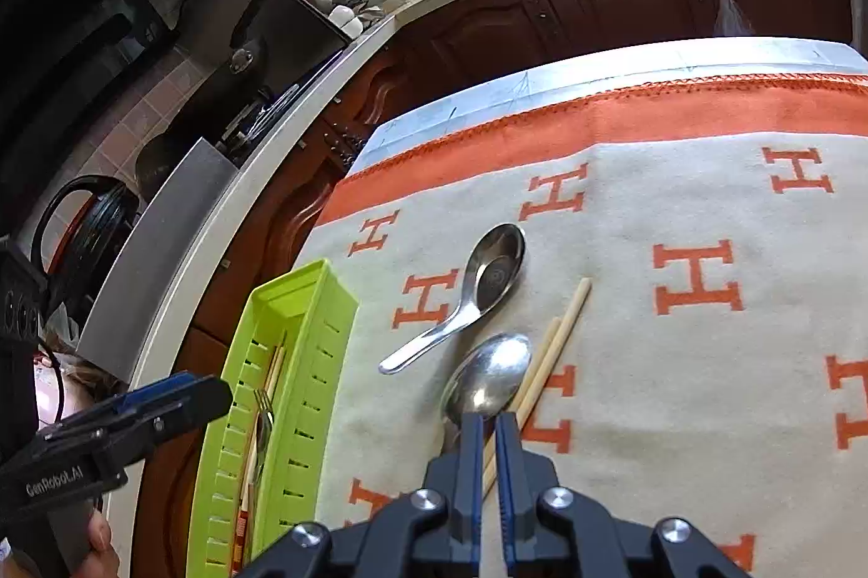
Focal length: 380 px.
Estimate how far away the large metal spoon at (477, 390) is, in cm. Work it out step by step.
True size ~ 6.8 cm
Opposite edges: (444, 429), (525, 336)
Size in the image = sqrt((525 - 444)**2 + (429 - 336)**2) = 123 px
Depth = focal length * true size / size in the image = 380 * 6.8 / 123 = 21.0 cm
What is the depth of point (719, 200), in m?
0.189
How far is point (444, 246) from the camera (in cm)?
27.9
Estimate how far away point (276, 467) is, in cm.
19.8
